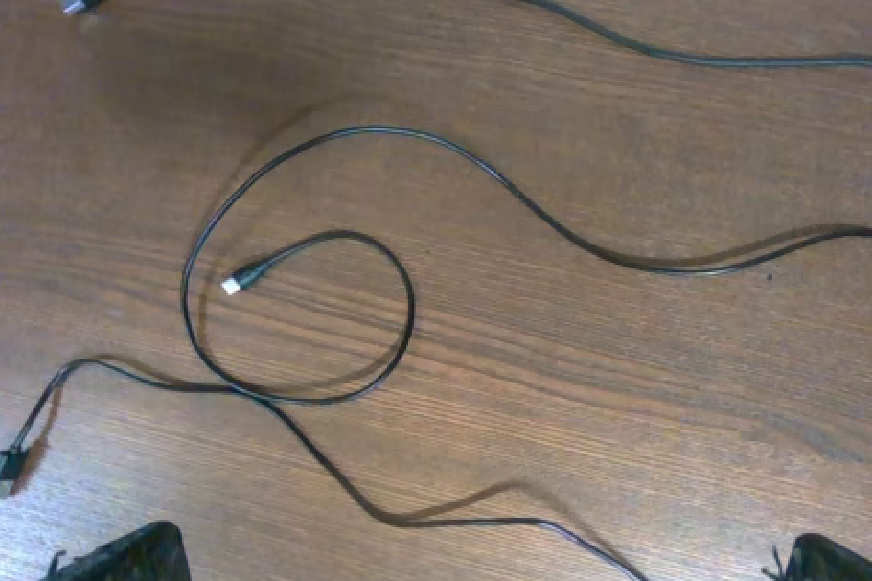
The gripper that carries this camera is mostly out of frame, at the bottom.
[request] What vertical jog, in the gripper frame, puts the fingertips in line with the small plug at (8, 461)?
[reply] 14.6 centimetres down
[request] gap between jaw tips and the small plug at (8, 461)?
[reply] approximately 38.7 centimetres
